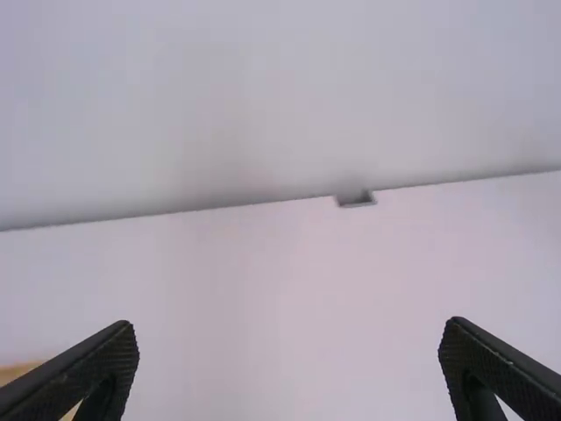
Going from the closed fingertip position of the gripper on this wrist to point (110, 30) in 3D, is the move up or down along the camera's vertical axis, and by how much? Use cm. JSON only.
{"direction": "up", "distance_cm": 22.3}

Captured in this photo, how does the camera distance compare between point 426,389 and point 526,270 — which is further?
point 526,270

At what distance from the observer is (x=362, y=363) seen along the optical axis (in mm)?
372

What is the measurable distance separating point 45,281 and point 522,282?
0.619 m

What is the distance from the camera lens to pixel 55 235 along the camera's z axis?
0.467 meters

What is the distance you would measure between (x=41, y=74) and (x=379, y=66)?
39.5 centimetres

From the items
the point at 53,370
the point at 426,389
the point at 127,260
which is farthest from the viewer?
the point at 127,260

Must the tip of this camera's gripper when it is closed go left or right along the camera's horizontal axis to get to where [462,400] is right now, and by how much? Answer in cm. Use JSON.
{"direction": "right", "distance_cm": 4.3}

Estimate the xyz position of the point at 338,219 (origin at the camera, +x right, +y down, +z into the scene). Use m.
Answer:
(0.077, 0.009, 0.522)

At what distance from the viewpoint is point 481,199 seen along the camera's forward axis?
1.885 ft

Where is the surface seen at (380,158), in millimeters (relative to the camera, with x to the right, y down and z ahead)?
(151, -90, 557)

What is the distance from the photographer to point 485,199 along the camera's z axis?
575 millimetres

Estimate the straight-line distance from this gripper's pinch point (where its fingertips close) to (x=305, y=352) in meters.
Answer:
0.307

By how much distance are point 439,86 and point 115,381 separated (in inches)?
20.71

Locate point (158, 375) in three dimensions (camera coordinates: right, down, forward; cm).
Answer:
(-13.4, 16.7, 34.9)

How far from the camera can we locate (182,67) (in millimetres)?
391

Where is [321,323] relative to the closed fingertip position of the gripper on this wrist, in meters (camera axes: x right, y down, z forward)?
(0.038, 0.094, 0.307)

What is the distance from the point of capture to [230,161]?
1.632 feet

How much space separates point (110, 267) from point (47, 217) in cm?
15.0

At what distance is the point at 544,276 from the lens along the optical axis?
469 millimetres

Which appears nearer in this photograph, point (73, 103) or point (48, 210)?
point (73, 103)

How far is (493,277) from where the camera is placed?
464 millimetres

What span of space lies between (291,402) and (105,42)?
417 millimetres

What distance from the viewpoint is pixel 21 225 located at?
49.5 centimetres

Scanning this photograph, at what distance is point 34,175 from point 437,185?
0.613 m

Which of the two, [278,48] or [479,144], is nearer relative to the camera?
[278,48]

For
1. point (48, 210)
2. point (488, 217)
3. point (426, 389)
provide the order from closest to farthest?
point (426, 389) < point (48, 210) < point (488, 217)
